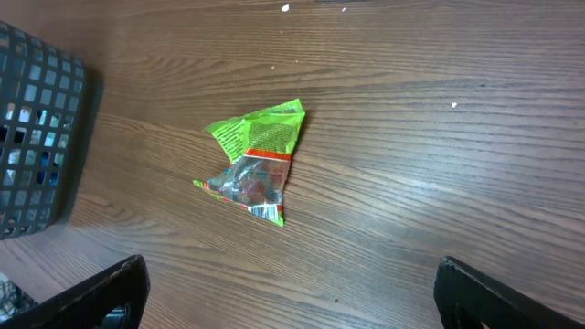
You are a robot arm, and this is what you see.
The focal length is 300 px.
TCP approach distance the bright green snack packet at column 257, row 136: 277 mm
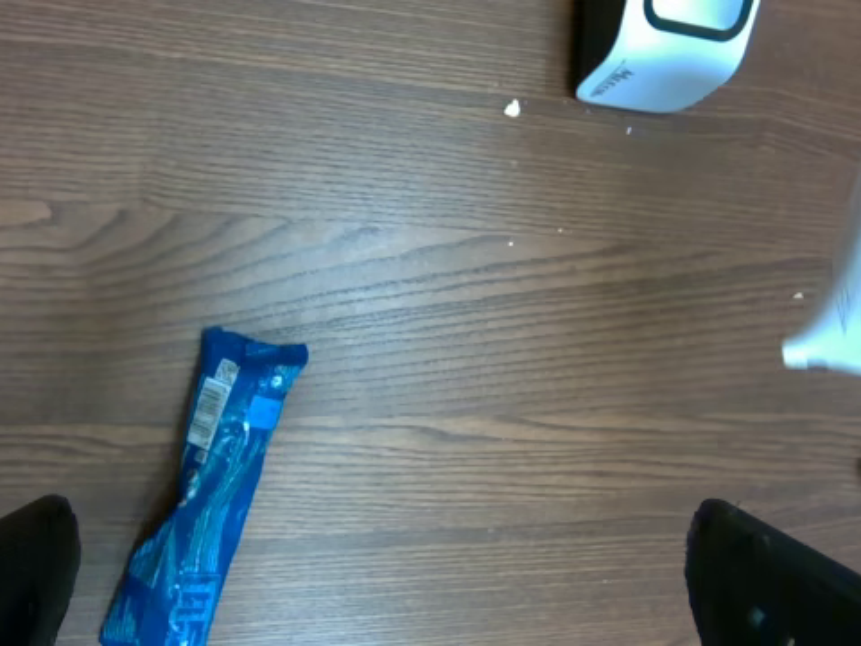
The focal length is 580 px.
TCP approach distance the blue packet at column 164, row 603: 141 mm
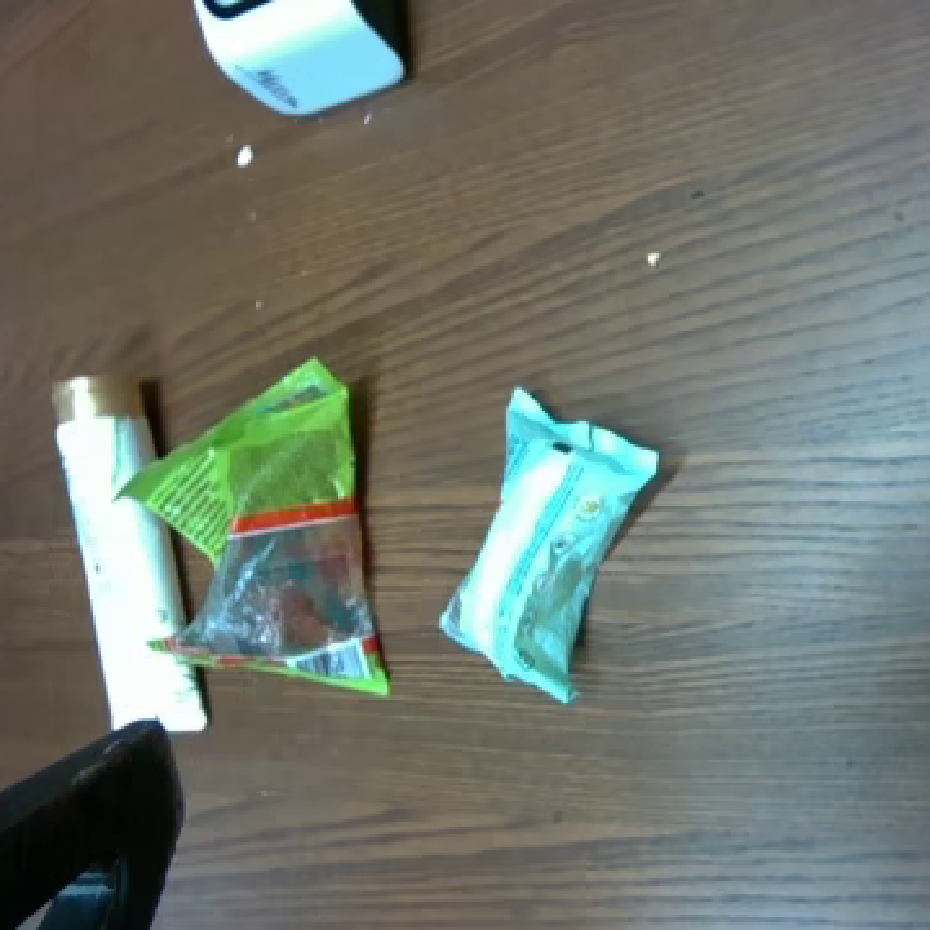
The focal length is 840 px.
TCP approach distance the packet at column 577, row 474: 248 mm
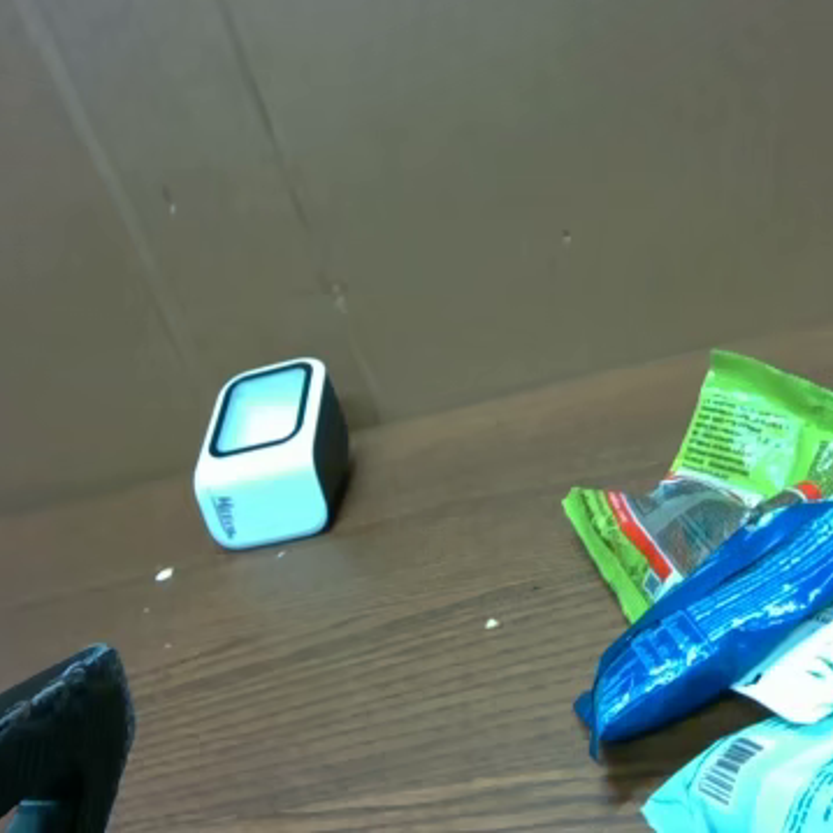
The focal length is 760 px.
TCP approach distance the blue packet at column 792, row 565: 167 mm
